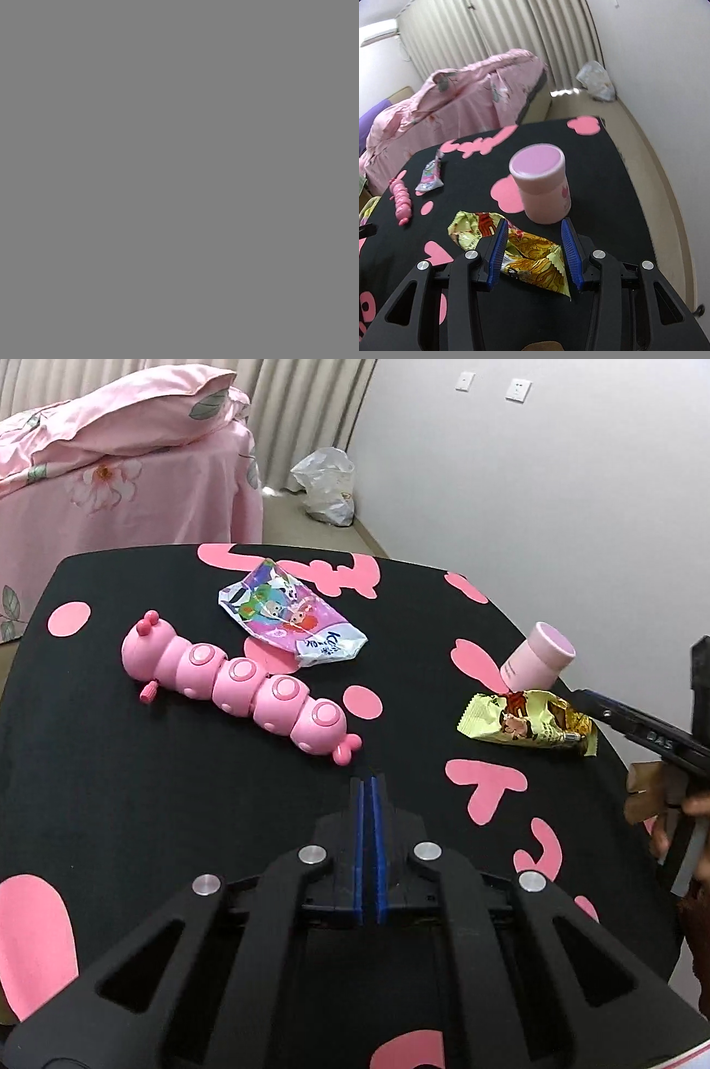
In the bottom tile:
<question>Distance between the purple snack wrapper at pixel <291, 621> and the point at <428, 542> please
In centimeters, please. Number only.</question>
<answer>110.5</answer>
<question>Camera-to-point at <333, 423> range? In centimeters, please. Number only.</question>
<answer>149.9</answer>
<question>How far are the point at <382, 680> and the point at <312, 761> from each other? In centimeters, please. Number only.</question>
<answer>9.1</answer>
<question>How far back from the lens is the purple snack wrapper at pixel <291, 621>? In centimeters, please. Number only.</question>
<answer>22.7</answer>
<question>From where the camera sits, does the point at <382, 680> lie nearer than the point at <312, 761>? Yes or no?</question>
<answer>no</answer>
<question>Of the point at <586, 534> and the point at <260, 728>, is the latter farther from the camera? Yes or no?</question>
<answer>no</answer>
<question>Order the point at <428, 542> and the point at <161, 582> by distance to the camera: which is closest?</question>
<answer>point at <161, 582></answer>
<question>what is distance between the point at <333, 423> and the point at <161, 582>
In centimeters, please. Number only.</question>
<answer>211.4</answer>
